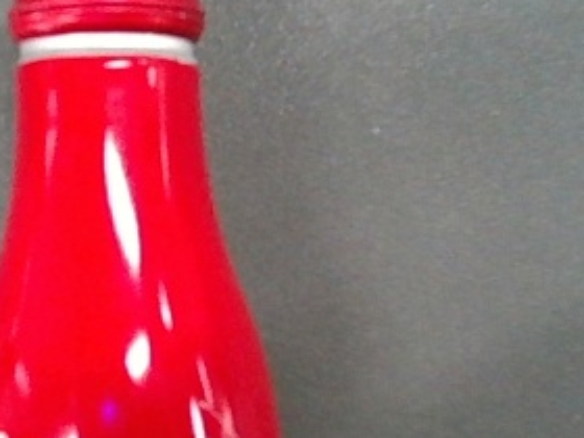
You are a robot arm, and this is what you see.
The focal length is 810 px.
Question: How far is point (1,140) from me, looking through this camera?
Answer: 5.6 inches.

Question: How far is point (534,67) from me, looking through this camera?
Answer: 6.1 inches.

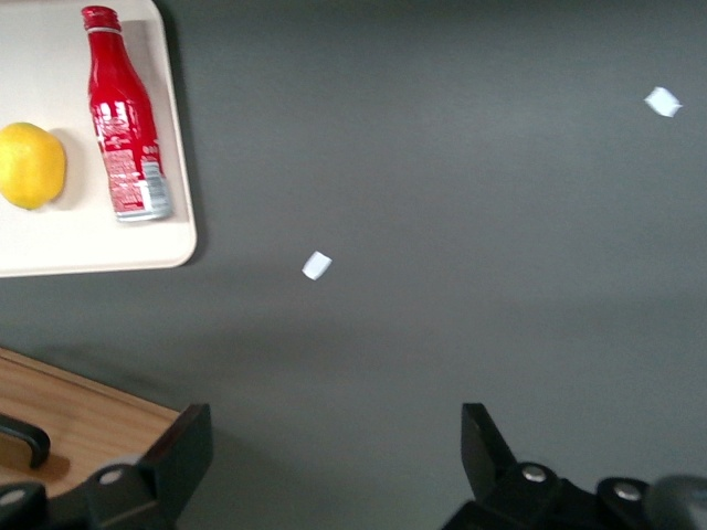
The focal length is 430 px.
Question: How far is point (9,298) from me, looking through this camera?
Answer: 18.5 inches.

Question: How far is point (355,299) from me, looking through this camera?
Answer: 18.1 inches.

